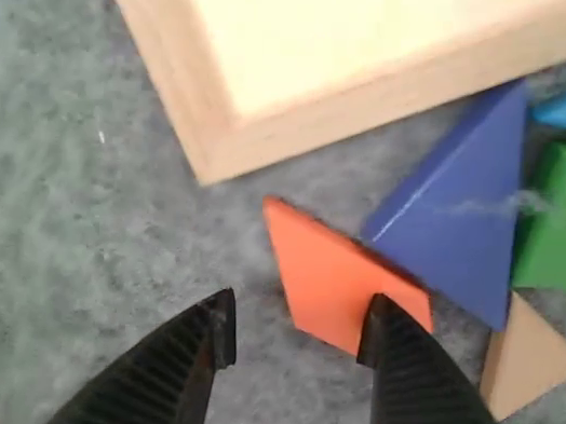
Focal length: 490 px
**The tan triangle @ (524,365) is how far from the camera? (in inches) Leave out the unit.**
5.2

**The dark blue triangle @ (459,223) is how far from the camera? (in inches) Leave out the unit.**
4.4

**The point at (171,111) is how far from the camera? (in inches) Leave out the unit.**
3.9

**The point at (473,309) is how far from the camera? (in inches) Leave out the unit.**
4.8

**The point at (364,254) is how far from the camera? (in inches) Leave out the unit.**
4.7

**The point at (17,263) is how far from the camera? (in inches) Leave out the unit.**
4.8

